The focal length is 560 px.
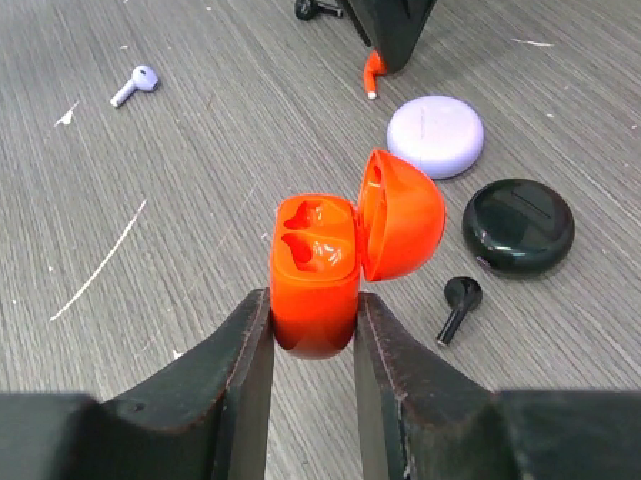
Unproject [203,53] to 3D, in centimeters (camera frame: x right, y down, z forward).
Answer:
(-7.7, -12.3, 36.9)

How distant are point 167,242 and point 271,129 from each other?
89 mm

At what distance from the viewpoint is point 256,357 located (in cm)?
10.6

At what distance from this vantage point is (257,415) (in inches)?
4.35

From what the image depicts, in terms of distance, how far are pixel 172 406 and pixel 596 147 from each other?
0.277 m

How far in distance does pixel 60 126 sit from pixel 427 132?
226mm

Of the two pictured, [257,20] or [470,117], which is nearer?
[470,117]

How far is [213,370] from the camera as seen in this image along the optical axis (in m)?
0.091

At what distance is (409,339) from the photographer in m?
0.107

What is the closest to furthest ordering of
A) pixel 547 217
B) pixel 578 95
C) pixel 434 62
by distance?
pixel 547 217 → pixel 578 95 → pixel 434 62

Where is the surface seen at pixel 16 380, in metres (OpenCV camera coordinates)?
(-0.140, 0.065, 0.258)

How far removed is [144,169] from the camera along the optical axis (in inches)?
12.57

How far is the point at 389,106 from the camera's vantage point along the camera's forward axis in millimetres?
322

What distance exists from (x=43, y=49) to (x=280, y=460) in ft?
1.097

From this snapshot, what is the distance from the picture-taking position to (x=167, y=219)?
0.298 metres

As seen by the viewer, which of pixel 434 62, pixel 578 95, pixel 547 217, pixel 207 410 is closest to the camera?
pixel 207 410

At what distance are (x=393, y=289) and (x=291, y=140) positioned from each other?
0.109 meters

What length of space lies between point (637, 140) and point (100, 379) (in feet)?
0.947

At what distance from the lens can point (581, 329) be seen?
0.237m

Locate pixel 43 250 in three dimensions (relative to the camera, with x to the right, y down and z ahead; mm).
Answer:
(-147, 6, 297)

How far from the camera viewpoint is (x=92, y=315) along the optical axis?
271 mm

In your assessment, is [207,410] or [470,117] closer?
[207,410]

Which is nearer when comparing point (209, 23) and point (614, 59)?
point (614, 59)
